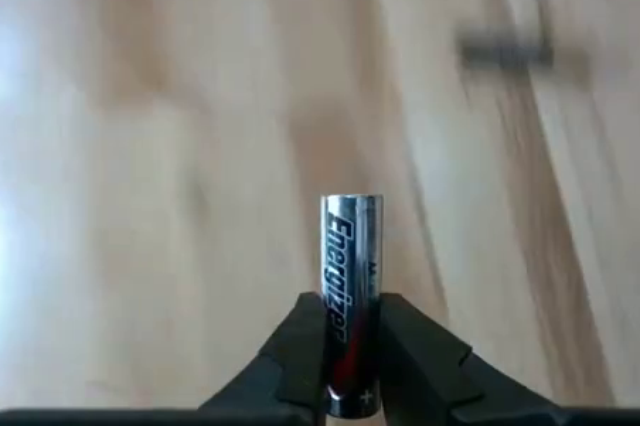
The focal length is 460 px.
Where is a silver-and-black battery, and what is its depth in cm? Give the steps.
Pixel: (351, 303)
Edges: (351, 194), (351, 418)
Apparent size = 418 - 194 = 224 px
Physical size ~ 4.4 cm
Distance = focal length * physical size / apparent size = 460 * 4.4 / 224 = 9.0 cm
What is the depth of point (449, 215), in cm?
16.2
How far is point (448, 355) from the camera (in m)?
0.073
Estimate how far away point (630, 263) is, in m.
0.148
